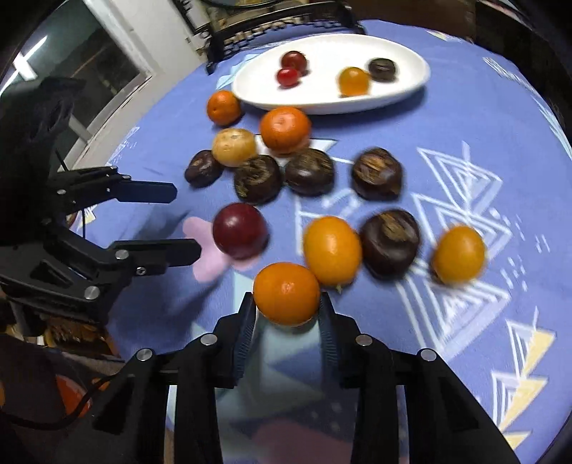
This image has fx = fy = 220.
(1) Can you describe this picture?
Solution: Black robotic gripper fingers reach over a patterned surface with round orange and dark objects scattered on it, some of them on a dish near the back.
(2) How far is the point at x=439, y=306 from where the picture was taken (inches)? No need to be exact.
Solution: 4 inches.
(3) Which one is less deep in the scene, the dark red plum at pixel x=240, y=230 or the small orange at pixel x=286, y=293?
Solution: The small orange.
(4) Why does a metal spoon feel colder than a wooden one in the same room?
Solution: Metal conducts heat away from your hand faster than wood does.
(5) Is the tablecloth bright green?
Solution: No, the tablecloth is mainly blue, with patterned areas in white and other colours.
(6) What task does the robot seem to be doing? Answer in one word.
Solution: Grasping
